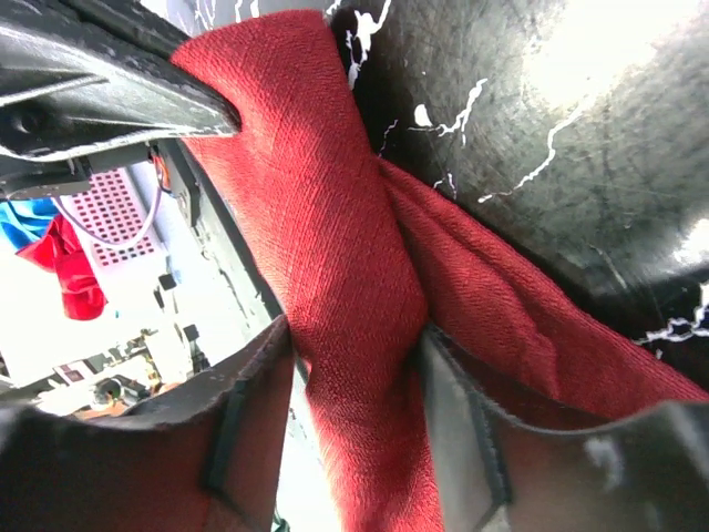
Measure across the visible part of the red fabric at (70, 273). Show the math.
True span ~ 14.0 cm
Endpoints: (42, 238), (102, 311)
Span in the image = sqrt((102 - 42)**2 + (311 - 238)**2) = 94 px
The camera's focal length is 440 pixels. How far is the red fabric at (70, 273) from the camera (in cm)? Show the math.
Distance from the camera = focal length * true span / span in the image = 440 * 14.0 / 94 = 65.5 cm
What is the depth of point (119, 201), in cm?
66.9
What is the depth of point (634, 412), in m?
0.09
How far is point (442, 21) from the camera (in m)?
0.10
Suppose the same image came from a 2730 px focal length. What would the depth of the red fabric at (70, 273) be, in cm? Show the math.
Distance from the camera = focal length * true span / span in the image = 2730 * 14.0 / 94 = 406.6 cm
